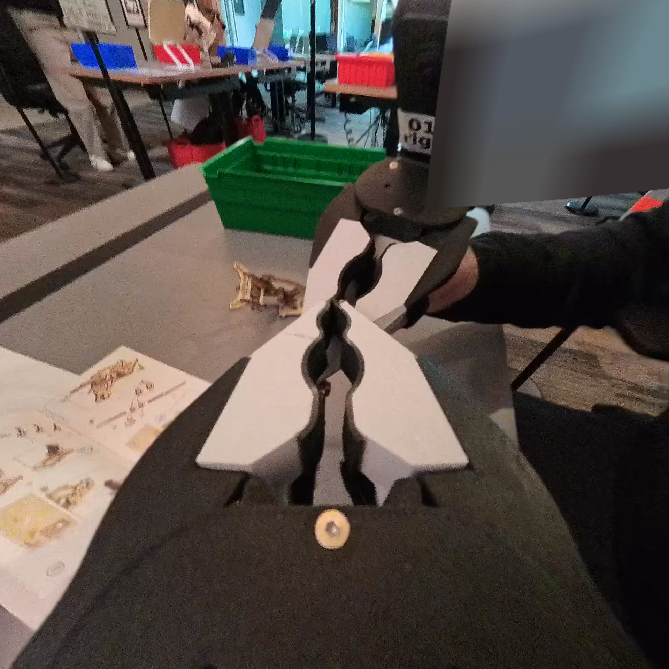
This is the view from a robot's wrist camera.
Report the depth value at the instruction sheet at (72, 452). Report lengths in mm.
217 mm, roughly.
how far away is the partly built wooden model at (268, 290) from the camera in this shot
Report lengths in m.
Its depth is about 0.344 m.
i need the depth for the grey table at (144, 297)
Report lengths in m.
Somewhere near 0.373 m.
